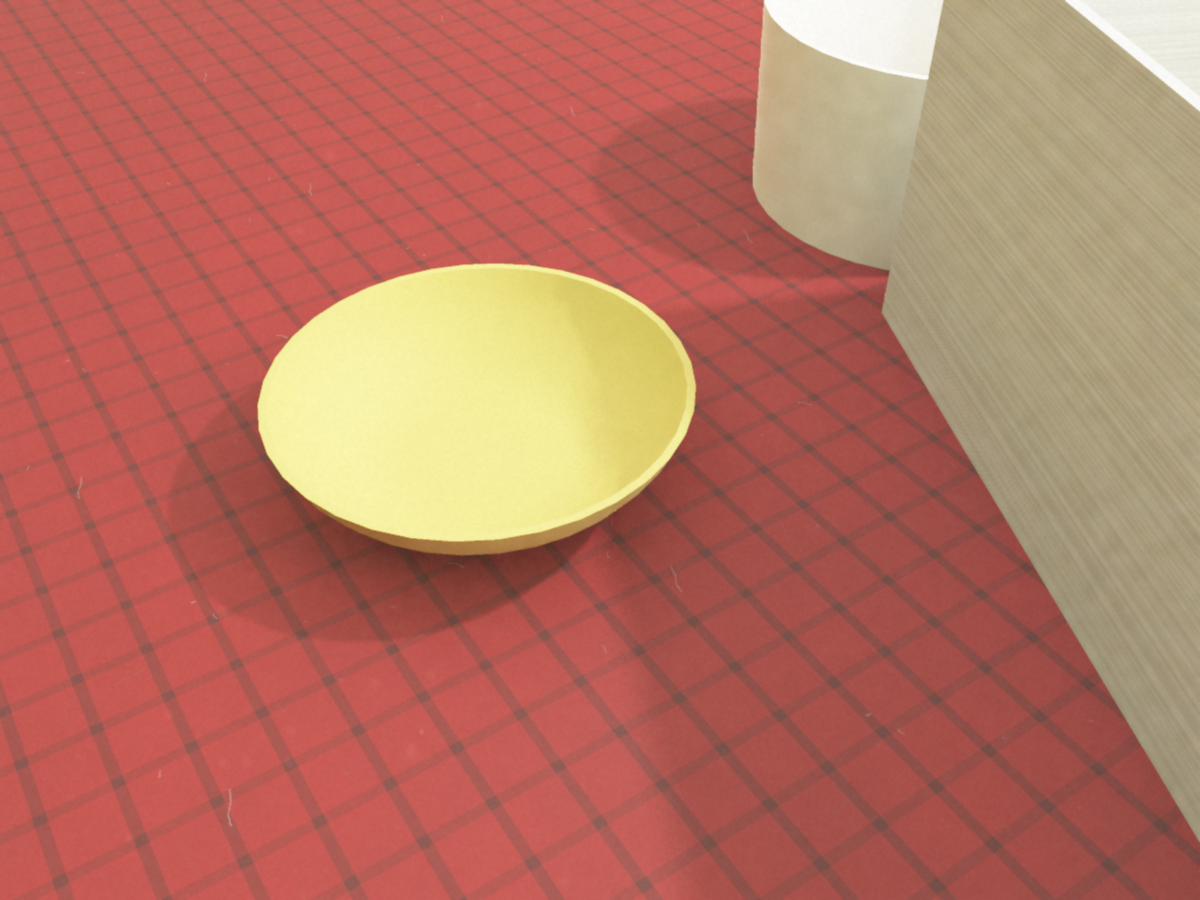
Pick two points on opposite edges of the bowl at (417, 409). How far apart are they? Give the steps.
Actual size ≈ 15.4 cm
Edges: (258, 409), (693, 409)
Apparent size = 693 - 258 = 435 px
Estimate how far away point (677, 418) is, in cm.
41.7
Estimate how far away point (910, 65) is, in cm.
64.2
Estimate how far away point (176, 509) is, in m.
0.43
